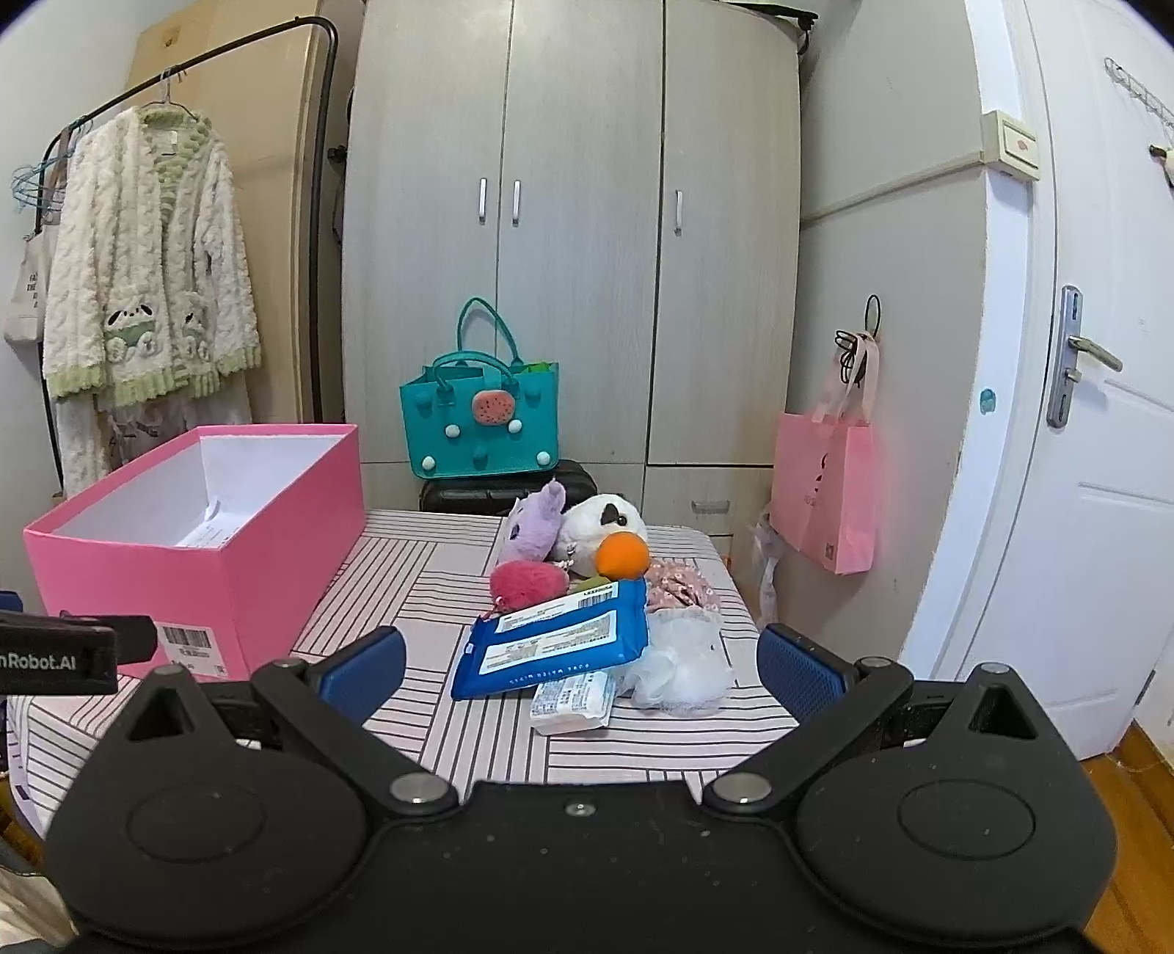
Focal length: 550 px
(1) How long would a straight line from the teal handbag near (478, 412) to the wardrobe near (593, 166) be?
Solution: 0.606 metres.
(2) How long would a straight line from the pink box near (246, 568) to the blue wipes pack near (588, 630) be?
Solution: 0.214 metres.
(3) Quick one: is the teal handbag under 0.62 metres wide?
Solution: Yes.
